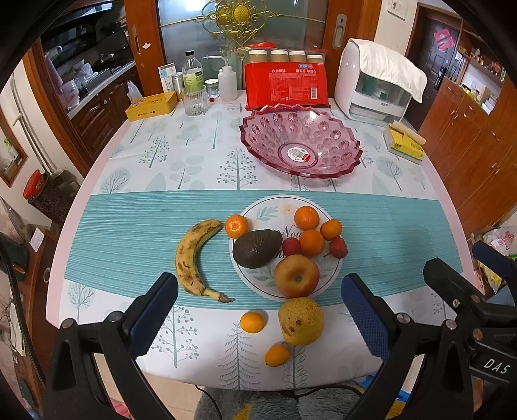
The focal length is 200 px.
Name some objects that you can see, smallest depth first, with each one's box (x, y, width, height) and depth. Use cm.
1. yellow pear: [278, 297, 46, 49], 21.5 cm
2. red apple: [273, 254, 47, 44], 26.5 cm
3. yellow banana: [175, 219, 59, 84], 28.2 cm
4. dark avocado: [233, 229, 49, 40], 28.6 cm
5. red apple: [282, 237, 19, 20], 31.1 cm
6. white round plate: [229, 195, 113, 106], 37.6 cm
7. yellow cardboard box: [390, 128, 35, 32], 45.8 cm
8. pink plastic fruit bowl: [240, 104, 122, 74], 48.6 cm
9. red plastic package: [245, 62, 83, 48], 49.5 cm
10. white plastic squeeze bottle: [203, 56, 34, 46], 53.0 cm
11. yellow cardboard box: [125, 91, 52, 30], 53.7 cm

